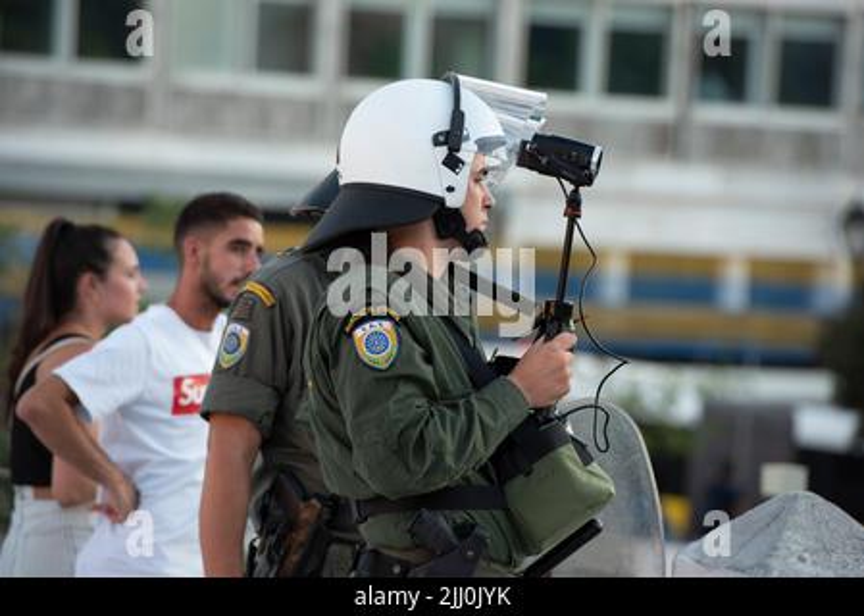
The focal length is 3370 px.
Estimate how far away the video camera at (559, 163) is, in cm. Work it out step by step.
Opposite edges: (518, 148), (599, 171)
Actual size ≈ 15.8 cm
Apparent size = √((599 − 518)² + (171 − 148)²) = 84 px
Distance = focal length × actual size / apparent size = 3370 × 15.8 / 84 = 633.9 cm
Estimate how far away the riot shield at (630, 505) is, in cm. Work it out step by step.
Opposite edges: (609, 402), (608, 577)
Actual size ≈ 38.2 cm
Apparent size = √((609 − 608)² + (577 − 402)²) = 175 px
Distance = focal length × actual size / apparent size = 3370 × 38.2 / 175 = 735.6 cm
